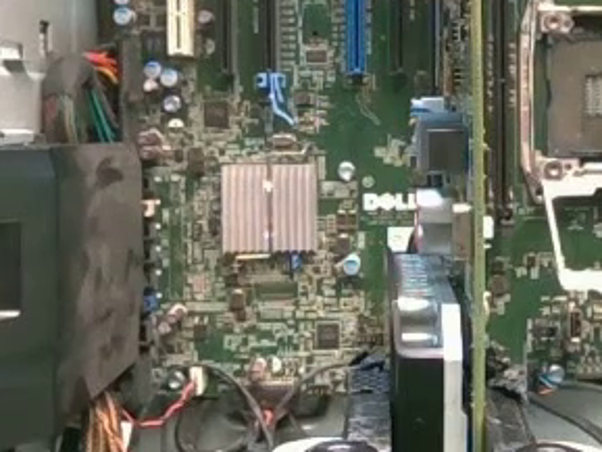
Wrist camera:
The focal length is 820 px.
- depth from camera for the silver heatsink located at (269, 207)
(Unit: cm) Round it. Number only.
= 39
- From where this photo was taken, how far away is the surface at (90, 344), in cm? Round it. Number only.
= 32
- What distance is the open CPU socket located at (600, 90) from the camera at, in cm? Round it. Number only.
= 37
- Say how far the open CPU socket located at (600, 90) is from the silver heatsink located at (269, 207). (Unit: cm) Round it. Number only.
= 17
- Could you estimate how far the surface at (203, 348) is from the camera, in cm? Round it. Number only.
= 41
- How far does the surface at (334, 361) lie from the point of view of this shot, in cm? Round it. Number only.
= 40
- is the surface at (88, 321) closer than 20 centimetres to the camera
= no
